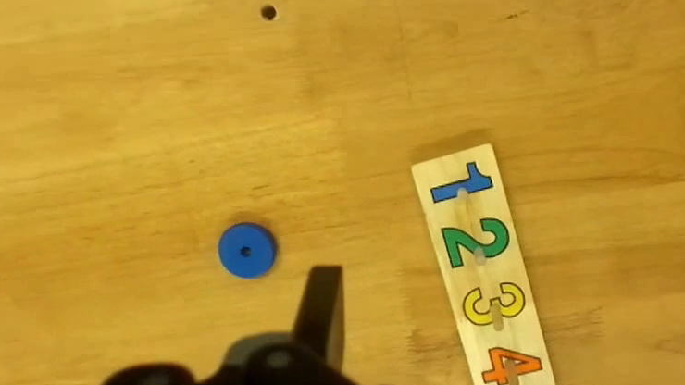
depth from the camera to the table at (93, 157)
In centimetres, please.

46.6

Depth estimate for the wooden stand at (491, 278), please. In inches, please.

17.2

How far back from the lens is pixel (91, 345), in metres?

0.494

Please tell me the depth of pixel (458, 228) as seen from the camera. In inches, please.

17.2

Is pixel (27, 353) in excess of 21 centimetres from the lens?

yes

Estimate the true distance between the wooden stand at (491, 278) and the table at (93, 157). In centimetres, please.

27.4

